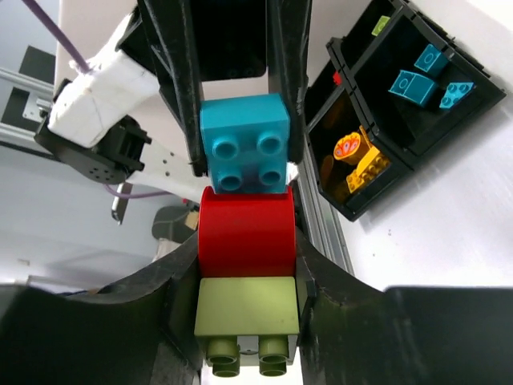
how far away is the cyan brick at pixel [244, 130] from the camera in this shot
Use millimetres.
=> 111 mm or so.
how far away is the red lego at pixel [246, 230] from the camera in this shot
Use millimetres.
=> 106 mm or so.
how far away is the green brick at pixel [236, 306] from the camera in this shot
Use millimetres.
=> 97 mm or so.
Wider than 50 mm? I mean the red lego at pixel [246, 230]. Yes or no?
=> no
